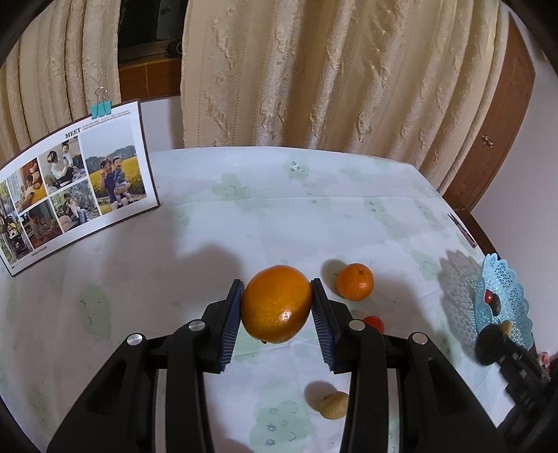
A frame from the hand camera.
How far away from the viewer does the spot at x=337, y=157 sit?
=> About 38.3cm.
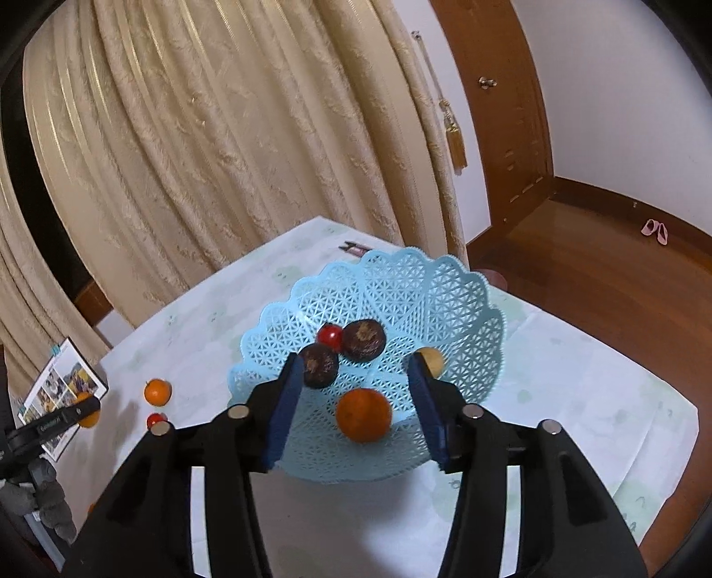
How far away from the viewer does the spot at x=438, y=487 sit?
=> About 13.3cm.
